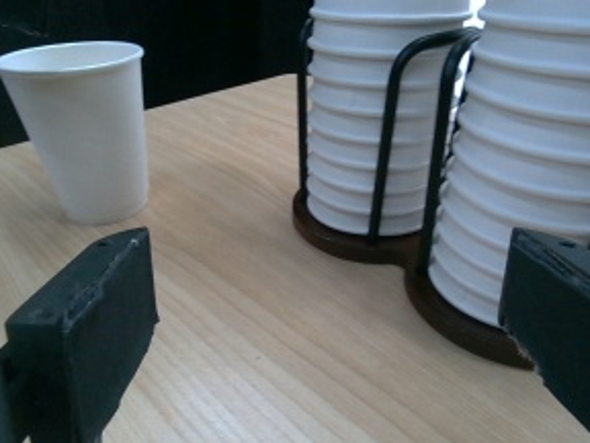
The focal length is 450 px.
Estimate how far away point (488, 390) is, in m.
0.192
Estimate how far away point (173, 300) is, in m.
0.243
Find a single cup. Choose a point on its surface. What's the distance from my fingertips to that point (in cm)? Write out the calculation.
Where the fingertips would meet: at (322, 259), depth ≈ 11.2 cm
Single cup: at (80, 130), depth ≈ 26.8 cm
Forward = object depth − fingertip depth = 26.8 − 11.2 = 15.6 cm
Right of the fingertips ≈ -13.3 cm
Down from the fingertips ≈ -6.6 cm
Straight-line distance = √(forward² + right² + down²) = √(15.6² + (-13.3)² + (-6.6)²) = 21.5 cm
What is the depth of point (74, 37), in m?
1.073
